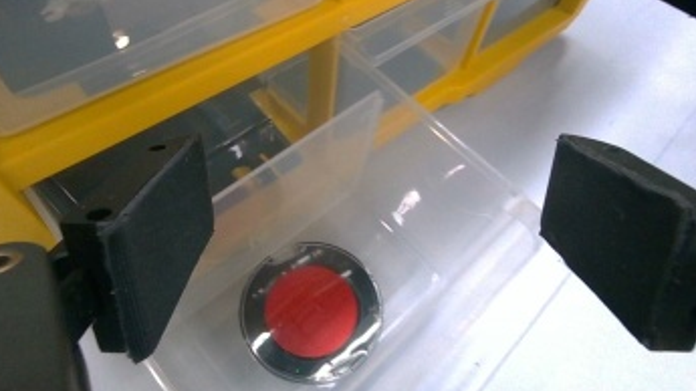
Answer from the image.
How wide should I open the fingers to get around the red disc?
A. 2.8 inches
B. 4.7 inches
C. 1.6 inches
C.
